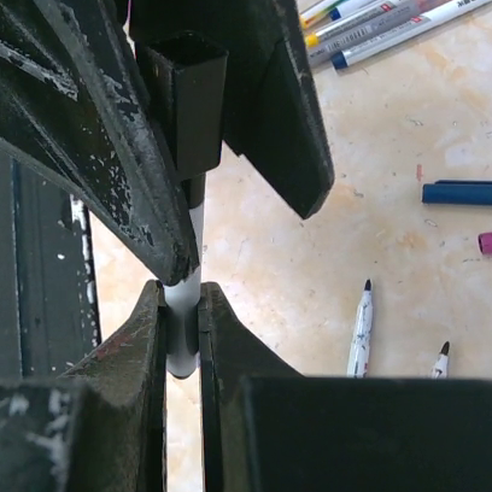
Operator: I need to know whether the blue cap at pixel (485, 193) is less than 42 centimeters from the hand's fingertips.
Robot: yes
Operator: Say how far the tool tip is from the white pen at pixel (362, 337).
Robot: about 14.3 centimeters
